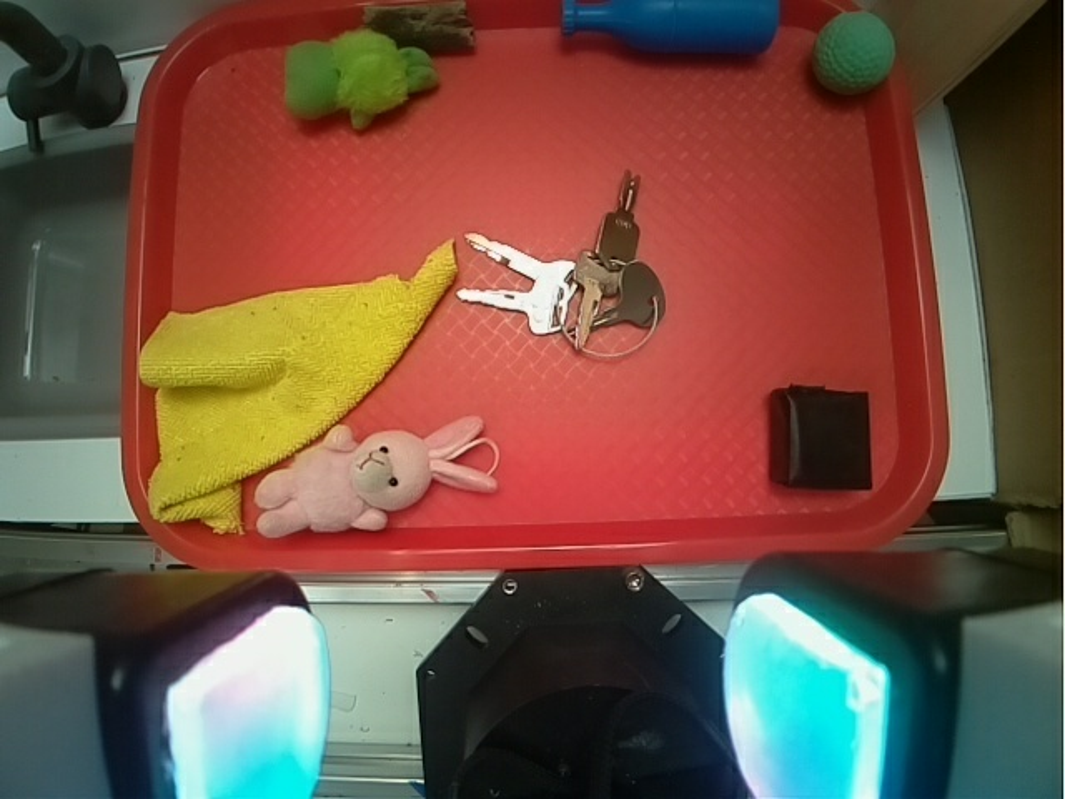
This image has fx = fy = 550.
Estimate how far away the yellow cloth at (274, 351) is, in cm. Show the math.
Actual span ~ 9.4 cm
Edge pixels: (225, 306), (343, 416)
Apparent span = sqrt((343 - 225)**2 + (416 - 306)**2) = 161 px
Distance from the camera = focal length * actual span / apparent span = 550 * 9.4 / 161 = 32.1 cm
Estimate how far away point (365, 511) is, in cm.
29.3
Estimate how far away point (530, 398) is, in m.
0.309
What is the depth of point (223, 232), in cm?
32.2
